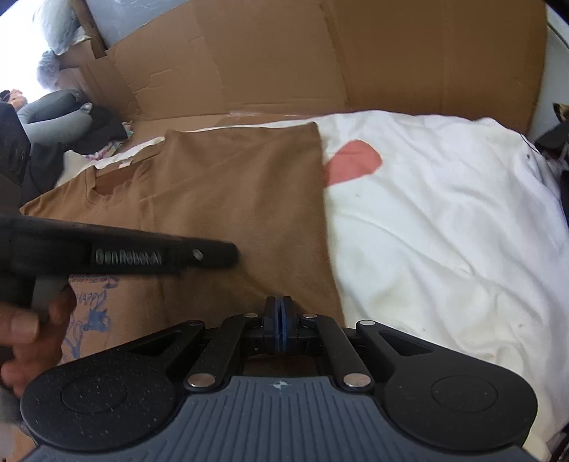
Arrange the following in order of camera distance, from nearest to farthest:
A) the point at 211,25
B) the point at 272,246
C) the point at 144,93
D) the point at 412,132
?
the point at 272,246, the point at 412,132, the point at 211,25, the point at 144,93

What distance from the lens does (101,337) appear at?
0.180m

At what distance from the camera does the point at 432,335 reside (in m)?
0.129

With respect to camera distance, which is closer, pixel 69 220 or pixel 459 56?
pixel 459 56

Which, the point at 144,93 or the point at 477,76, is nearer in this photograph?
the point at 477,76

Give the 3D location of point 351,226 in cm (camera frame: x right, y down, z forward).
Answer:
(5.0, -1.0, 19.3)

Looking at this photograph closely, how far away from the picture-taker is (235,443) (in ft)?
0.126

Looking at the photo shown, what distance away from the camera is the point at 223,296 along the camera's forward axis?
0.579 ft

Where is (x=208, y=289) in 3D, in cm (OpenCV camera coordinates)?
(-5.4, 3.5, 18.2)

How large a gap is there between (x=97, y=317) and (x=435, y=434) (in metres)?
0.263

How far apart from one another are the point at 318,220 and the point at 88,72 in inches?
28.24

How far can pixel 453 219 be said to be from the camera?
17.0 cm

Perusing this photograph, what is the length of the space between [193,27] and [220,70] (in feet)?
0.301

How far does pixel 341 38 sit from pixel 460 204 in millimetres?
212

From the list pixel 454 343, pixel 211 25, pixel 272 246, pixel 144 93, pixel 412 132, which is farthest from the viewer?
pixel 144 93

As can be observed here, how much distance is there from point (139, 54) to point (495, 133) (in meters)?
0.602

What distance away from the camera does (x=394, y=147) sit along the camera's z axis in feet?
0.747

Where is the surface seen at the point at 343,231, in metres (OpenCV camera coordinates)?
(0.044, -0.006, 0.192)

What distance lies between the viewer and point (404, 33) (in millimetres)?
180

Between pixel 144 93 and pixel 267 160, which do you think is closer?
pixel 267 160

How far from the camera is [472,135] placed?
0.618 feet

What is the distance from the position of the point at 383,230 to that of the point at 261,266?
92mm

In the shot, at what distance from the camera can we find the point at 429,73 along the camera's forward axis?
8.06 inches
